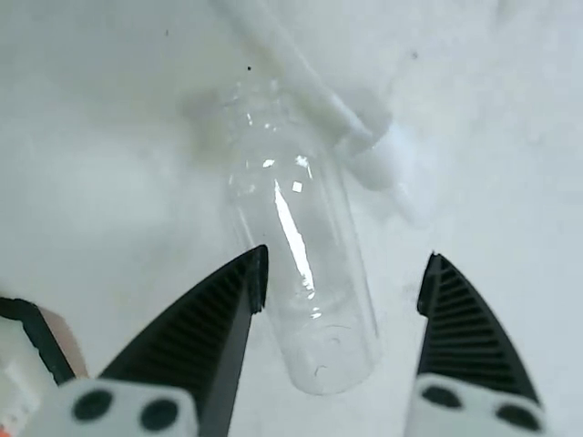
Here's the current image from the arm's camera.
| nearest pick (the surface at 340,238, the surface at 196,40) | the surface at 196,40 |
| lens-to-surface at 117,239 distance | 6.4 inches |
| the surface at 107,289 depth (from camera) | 6.7 inches |
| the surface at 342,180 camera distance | 6.2 inches |
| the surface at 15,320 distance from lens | 6.7 inches |
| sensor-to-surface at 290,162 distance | 6.1 inches |
